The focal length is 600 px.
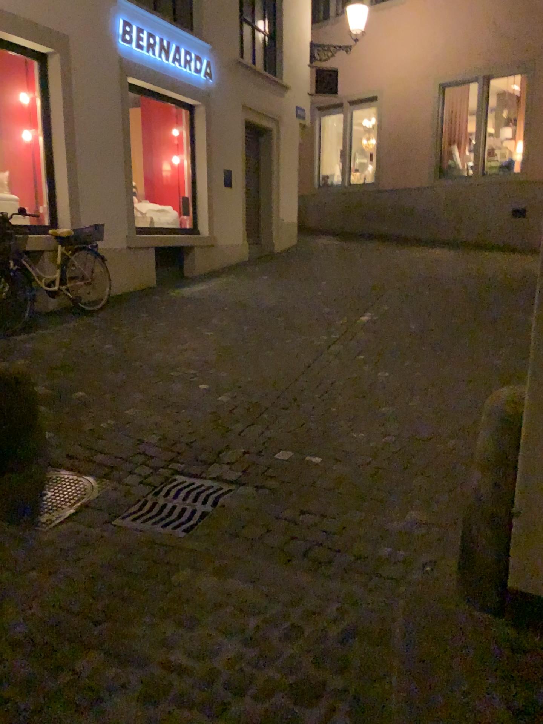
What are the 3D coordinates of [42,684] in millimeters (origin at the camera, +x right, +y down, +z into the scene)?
(-650, 942, 1712)

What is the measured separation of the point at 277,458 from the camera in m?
3.18

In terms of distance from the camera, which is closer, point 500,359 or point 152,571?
point 152,571

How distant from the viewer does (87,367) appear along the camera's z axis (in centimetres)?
459

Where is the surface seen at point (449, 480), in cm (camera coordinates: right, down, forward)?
(83, 58, 276)

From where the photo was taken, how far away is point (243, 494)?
2838 millimetres

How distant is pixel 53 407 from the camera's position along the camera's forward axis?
3.88m

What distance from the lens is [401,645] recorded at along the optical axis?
1.76m

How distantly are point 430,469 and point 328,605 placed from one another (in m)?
1.11

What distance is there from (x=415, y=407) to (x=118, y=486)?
1.83 metres

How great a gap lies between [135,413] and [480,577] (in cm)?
243

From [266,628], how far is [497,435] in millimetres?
943

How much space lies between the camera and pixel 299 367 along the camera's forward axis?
15.2 ft

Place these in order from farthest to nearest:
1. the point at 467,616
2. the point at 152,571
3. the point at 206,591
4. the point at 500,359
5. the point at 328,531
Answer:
the point at 500,359, the point at 328,531, the point at 152,571, the point at 206,591, the point at 467,616

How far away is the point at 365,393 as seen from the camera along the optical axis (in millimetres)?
4012

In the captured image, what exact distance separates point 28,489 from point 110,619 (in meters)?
1.20

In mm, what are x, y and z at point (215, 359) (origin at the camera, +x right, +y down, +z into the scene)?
(-448, 42, 4852)

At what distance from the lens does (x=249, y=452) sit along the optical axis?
3.27 meters

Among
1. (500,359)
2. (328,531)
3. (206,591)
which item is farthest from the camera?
(500,359)

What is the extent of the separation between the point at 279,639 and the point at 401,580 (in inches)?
19.3

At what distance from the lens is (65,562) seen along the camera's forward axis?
7.65 ft

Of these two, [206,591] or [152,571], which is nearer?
[206,591]
